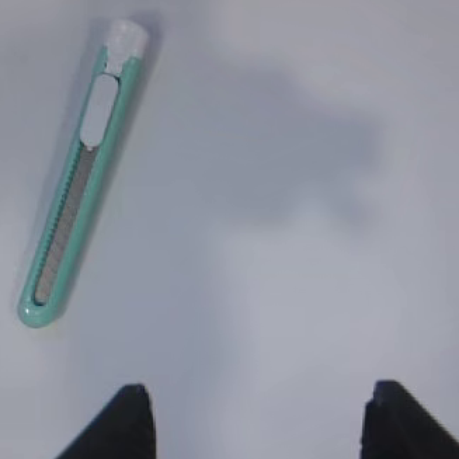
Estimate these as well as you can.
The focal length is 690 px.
The horizontal and vertical correction to target the green utility knife at (x=114, y=77) is 0.051 m left and 0.026 m up.
